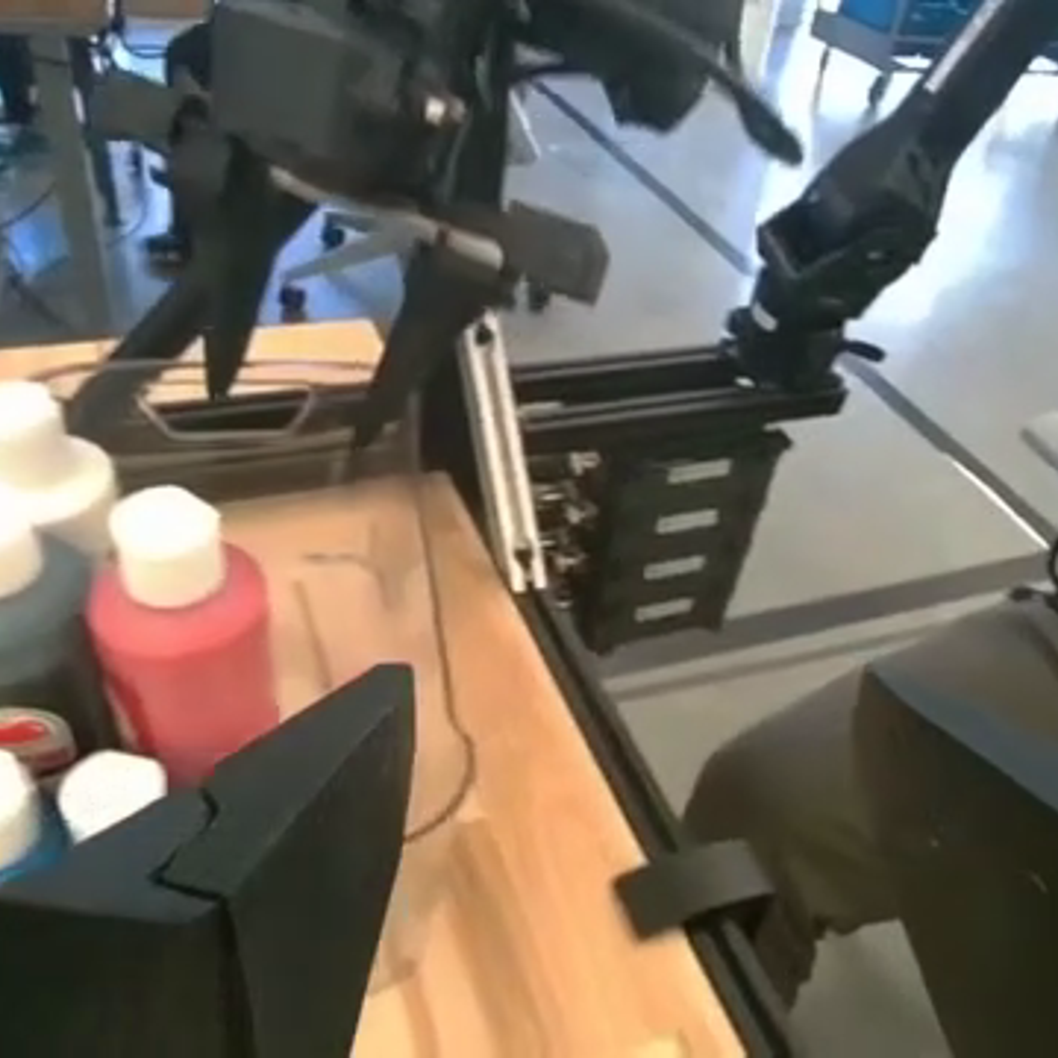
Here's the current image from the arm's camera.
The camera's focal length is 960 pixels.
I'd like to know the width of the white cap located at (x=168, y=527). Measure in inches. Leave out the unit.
1.0
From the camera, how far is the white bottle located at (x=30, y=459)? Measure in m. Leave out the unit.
0.291
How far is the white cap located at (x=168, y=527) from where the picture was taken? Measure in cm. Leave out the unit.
25.5
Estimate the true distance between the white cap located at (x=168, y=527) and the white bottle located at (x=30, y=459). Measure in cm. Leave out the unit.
7.0
